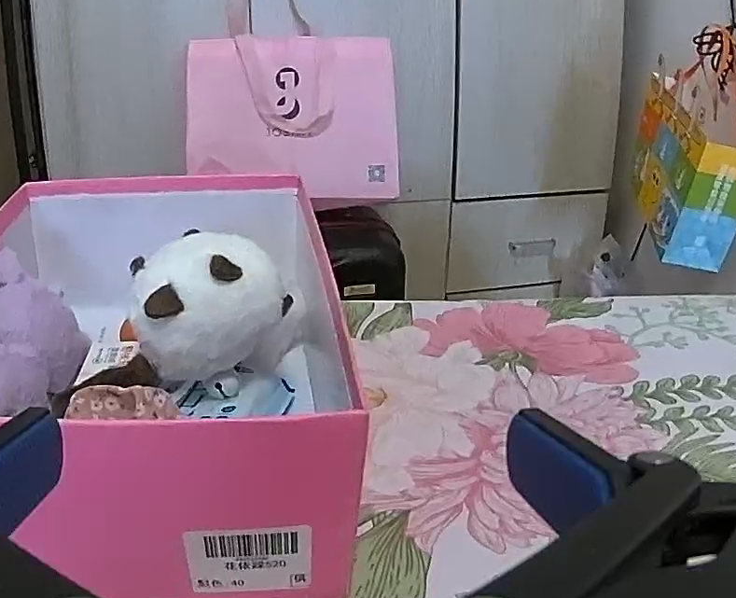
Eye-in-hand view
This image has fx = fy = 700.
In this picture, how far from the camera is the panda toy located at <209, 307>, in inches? 13.2 inches
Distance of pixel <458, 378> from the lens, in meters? 0.464 meters
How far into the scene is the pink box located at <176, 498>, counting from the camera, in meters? 0.243 meters
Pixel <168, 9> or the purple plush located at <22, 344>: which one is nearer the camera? the purple plush located at <22, 344>
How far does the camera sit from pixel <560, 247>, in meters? 1.371 meters
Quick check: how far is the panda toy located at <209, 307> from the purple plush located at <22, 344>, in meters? 0.125 meters
